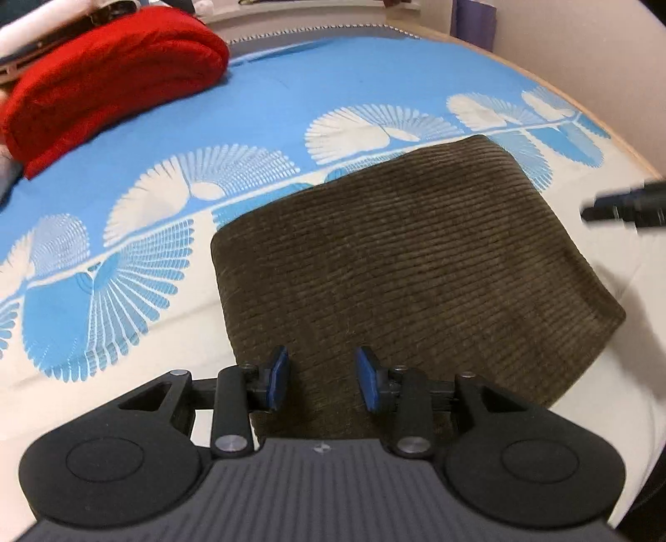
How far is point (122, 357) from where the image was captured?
0.242 m

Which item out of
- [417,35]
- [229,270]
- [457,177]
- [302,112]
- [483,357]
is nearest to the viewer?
[483,357]

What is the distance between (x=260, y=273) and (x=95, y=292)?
23.5 cm

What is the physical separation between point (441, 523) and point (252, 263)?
19.4cm

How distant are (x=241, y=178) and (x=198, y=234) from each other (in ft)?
0.345

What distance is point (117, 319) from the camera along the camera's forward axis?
0.266m

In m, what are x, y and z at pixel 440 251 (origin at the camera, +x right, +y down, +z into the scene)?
(0.085, -0.021, 0.217)

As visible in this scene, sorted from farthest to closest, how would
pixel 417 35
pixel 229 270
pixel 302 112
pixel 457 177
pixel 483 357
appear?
pixel 417 35
pixel 302 112
pixel 457 177
pixel 229 270
pixel 483 357

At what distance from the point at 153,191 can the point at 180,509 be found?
0.438 metres

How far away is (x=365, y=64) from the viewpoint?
2.161 feet

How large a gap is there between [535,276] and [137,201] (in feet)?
1.564

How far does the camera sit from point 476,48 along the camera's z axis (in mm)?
762

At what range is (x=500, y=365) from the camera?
171 millimetres

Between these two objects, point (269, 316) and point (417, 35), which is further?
point (417, 35)

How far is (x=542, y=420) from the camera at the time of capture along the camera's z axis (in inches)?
2.32

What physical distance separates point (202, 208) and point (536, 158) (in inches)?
21.30

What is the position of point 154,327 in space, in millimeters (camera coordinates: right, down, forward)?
(-163, 45, 262)

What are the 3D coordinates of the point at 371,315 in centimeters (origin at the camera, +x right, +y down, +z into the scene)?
(2.9, 2.2, 18.7)

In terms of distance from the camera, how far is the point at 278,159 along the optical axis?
1.328ft

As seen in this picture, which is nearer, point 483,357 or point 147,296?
point 483,357

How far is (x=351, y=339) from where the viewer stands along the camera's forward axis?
18.0cm

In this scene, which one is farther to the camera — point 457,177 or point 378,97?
point 378,97

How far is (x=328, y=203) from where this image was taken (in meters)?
0.235
